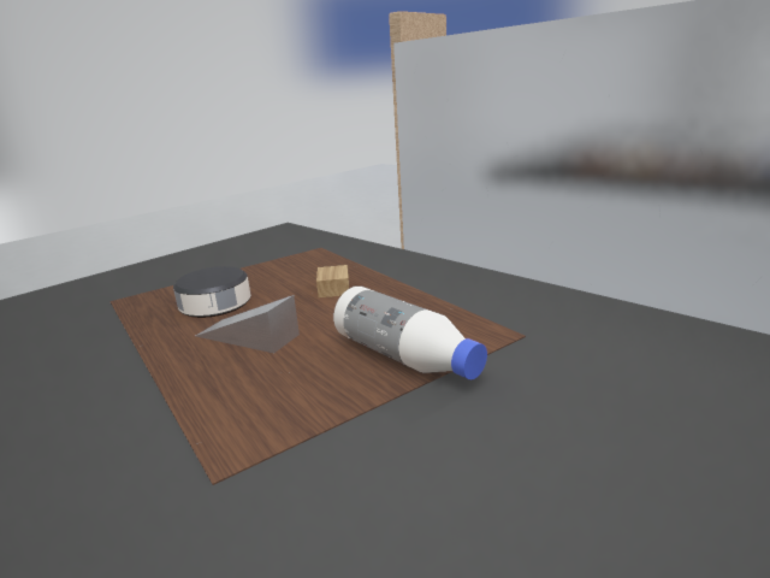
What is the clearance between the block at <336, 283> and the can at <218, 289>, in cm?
approx. 8.3 cm
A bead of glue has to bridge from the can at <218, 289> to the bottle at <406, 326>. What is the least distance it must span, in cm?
approx. 15.7 cm
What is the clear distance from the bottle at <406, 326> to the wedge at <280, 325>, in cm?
approx. 4.9 cm
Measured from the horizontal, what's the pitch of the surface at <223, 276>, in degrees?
approx. 0 deg
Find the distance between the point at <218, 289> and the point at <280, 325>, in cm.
approx. 12.0 cm
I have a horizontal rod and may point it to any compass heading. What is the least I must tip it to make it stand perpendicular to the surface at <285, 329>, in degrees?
approx. 0 deg
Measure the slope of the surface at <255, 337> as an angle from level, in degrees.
approx. 90 deg
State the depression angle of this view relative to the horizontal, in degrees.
approx. 22 deg
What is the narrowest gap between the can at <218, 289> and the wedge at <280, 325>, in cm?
approx. 1.1 cm
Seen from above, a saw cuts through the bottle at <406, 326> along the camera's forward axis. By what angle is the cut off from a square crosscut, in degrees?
approx. 47 deg
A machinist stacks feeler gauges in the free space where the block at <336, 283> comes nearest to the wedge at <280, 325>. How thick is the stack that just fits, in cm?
approx. 9.0 cm
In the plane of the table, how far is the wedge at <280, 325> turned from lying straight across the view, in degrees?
approx. 26 deg
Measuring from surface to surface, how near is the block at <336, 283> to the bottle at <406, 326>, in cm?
approx. 9.6 cm
